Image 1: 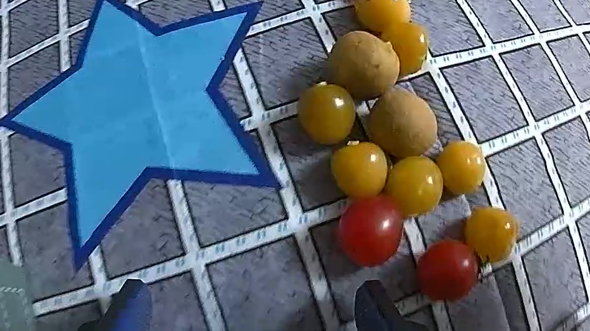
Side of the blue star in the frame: left.
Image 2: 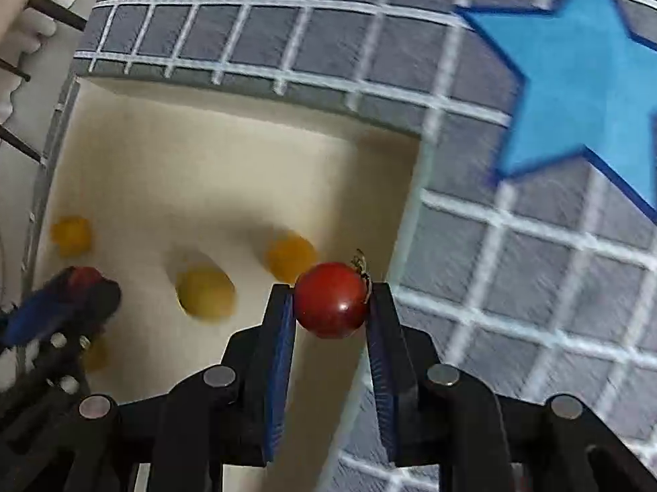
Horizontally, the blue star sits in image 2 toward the right.
